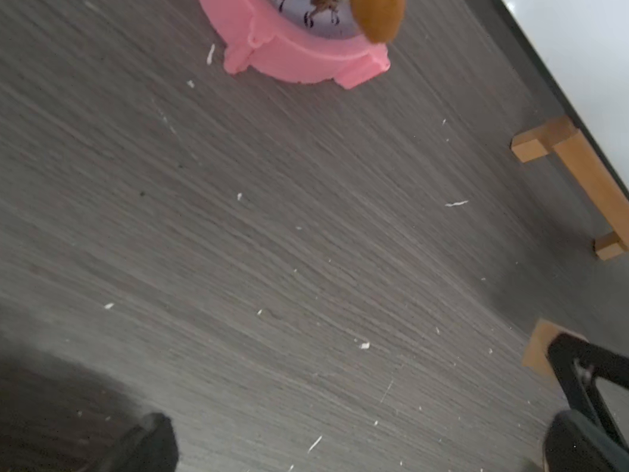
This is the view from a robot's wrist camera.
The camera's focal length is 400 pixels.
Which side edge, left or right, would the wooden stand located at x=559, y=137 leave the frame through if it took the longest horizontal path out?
left

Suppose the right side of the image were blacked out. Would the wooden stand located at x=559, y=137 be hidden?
yes

